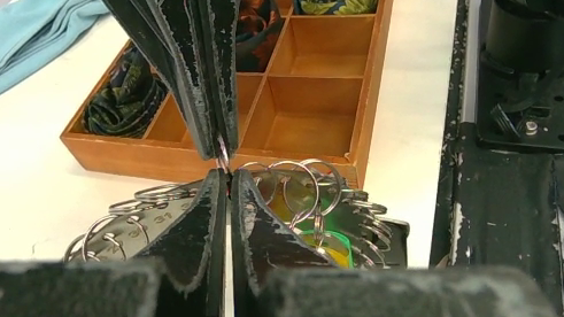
Operator: The gripper needs to line up with the wooden tray seen at (x=310, y=107); what side-to-side move does that take in inches? No need to be exact.
Robot: Right by 3 inches
Operator: tcp to the wooden tray seen at (x=310, y=107) along the approach axis, how far
I need it in inches. No need to be exact.
Robot: 7 inches
